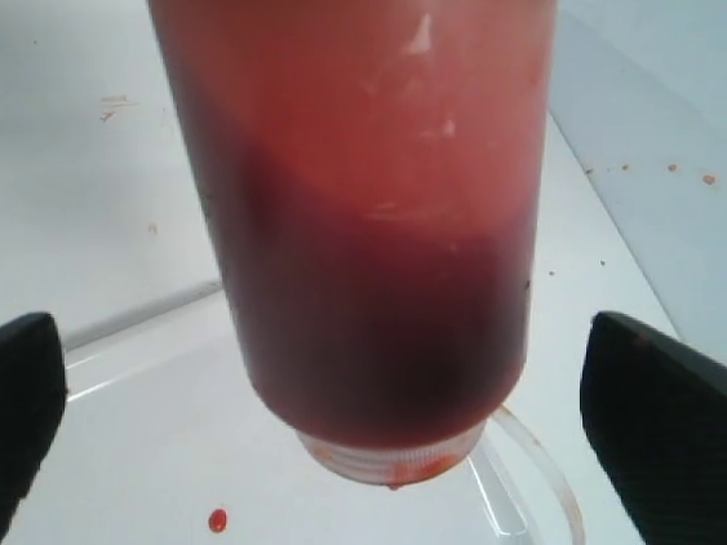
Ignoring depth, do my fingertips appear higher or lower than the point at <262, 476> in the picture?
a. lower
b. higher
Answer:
b. higher
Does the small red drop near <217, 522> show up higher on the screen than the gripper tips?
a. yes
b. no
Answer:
b. no
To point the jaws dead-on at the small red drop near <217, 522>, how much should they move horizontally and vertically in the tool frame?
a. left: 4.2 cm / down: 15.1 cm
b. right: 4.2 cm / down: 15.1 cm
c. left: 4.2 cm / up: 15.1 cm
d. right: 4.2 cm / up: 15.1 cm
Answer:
a. left: 4.2 cm / down: 15.1 cm
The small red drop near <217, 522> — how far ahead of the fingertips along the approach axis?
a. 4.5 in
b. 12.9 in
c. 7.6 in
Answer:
a. 4.5 in
